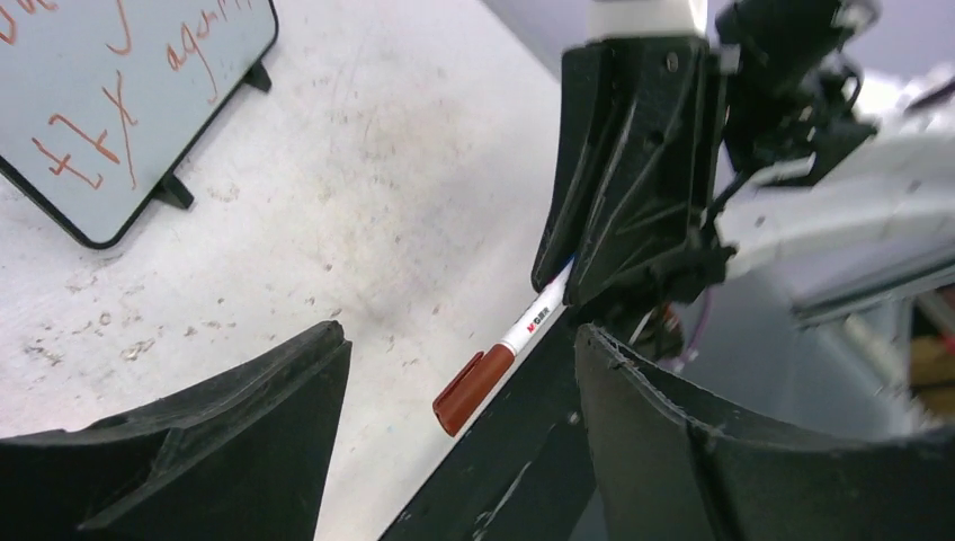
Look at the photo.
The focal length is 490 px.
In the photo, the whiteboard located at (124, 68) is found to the left of the gripper.
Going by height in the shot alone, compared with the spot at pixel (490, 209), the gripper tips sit lower.
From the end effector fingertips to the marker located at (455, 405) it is 2 inches.
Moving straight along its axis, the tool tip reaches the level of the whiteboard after 9 inches.
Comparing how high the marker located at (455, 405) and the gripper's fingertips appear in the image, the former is lower.
